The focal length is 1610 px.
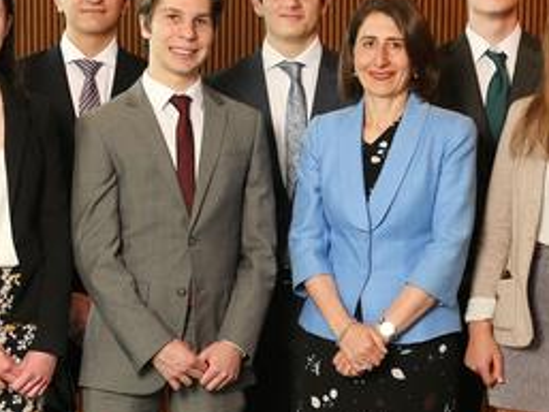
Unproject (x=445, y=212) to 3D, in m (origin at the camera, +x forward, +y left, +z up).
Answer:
(3.61, -0.38, -0.01)

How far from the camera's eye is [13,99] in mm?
3652

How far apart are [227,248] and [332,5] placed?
2494 millimetres

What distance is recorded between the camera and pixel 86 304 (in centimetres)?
389

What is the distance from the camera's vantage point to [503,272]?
3.67 meters

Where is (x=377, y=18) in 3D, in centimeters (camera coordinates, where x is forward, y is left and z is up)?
(366, -23, 42)

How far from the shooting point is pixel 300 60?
407 centimetres

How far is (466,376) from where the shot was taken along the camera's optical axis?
3.94 meters

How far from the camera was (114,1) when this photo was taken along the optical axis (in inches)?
163

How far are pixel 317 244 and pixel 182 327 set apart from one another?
36 cm

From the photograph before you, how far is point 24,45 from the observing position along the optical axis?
20.1ft

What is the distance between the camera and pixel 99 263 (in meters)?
3.66

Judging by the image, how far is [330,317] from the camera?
11.8 feet

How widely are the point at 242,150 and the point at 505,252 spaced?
65 centimetres

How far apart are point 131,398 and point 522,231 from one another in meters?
0.97

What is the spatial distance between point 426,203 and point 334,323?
34 centimetres

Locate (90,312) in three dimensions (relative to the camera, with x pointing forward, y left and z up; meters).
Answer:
(3.78, 0.43, -0.25)

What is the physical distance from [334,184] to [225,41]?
253 cm
